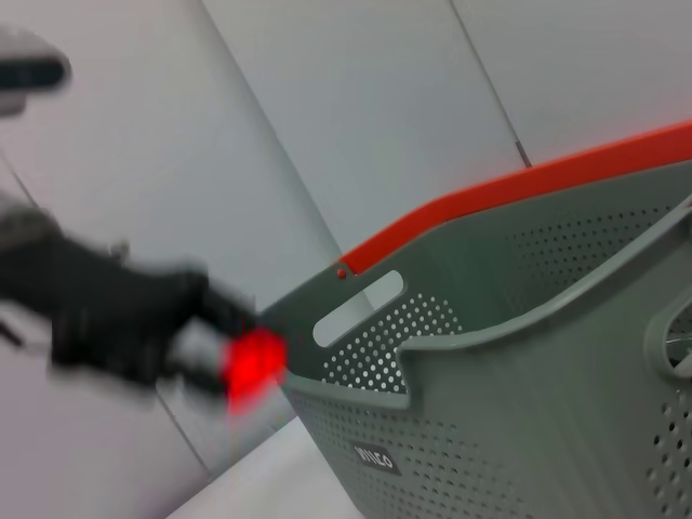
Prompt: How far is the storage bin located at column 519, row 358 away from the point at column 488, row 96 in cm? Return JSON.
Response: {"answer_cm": 34.5}

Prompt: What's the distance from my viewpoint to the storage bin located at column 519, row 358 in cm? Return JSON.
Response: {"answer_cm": 27.3}

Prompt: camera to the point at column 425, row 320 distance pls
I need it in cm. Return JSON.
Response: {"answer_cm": 65.4}

